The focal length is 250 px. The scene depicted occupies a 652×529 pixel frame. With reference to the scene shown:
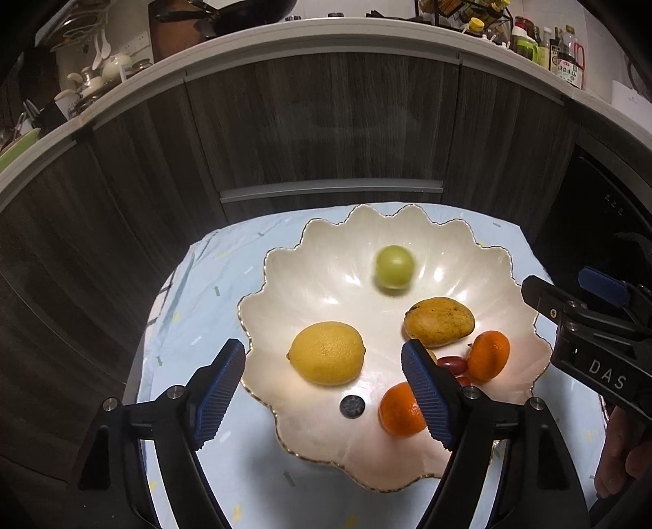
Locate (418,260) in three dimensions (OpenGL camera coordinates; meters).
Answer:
(0.111, 0.020, -0.280)

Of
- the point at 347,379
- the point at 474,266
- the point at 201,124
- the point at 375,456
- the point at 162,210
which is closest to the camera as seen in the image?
the point at 375,456

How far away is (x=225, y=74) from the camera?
35.9 centimetres

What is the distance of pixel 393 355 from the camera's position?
228 millimetres

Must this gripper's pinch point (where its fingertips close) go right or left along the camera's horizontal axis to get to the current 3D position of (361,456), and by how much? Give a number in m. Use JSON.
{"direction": "right", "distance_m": 0.028}

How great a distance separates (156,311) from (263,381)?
21.8 centimetres

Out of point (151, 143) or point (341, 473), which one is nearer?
point (341, 473)

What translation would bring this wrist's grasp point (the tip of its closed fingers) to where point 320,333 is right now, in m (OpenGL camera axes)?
(-0.002, -0.009, -0.063)

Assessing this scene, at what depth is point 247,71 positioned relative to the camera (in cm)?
36.0

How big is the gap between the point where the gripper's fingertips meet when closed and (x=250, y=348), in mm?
86

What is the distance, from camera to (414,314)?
0.720 feet

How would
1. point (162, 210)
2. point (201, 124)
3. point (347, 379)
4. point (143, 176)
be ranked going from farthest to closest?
point (162, 210)
point (143, 176)
point (201, 124)
point (347, 379)

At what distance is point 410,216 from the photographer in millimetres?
279

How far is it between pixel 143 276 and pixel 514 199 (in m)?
1.238

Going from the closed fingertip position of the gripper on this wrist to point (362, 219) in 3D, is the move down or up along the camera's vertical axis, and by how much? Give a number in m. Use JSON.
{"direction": "up", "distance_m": 0.101}

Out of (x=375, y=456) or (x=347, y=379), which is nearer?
(x=375, y=456)

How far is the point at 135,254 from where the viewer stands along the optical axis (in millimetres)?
686

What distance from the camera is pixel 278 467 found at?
0.168 m

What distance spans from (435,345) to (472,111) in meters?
0.530

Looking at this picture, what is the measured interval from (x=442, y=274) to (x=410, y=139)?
1.232 ft

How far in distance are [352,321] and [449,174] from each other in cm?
50.3

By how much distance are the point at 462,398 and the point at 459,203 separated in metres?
0.670

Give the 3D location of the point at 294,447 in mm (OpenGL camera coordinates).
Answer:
(-18, -106, -130)

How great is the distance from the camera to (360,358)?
0.633ft

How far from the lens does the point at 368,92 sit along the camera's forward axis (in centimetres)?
40.3

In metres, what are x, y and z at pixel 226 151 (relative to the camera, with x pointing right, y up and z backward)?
(-0.225, 0.294, -0.502)

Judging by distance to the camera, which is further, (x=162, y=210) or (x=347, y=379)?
(x=162, y=210)
